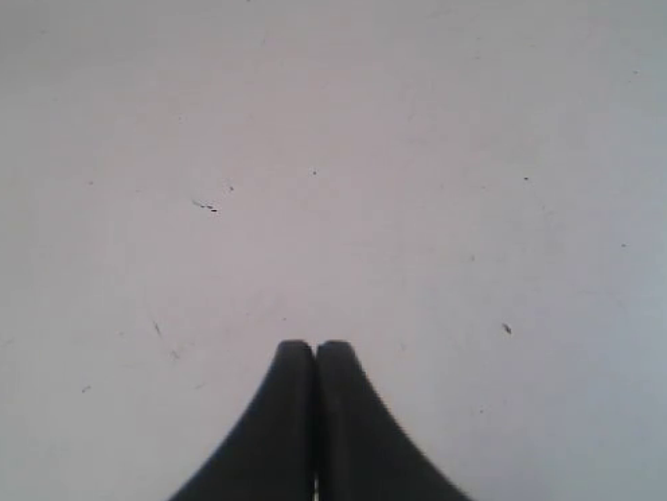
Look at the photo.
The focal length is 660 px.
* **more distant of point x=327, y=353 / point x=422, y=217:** Point x=422, y=217
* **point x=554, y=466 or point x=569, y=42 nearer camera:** Point x=554, y=466
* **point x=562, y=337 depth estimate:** 9.9 inches
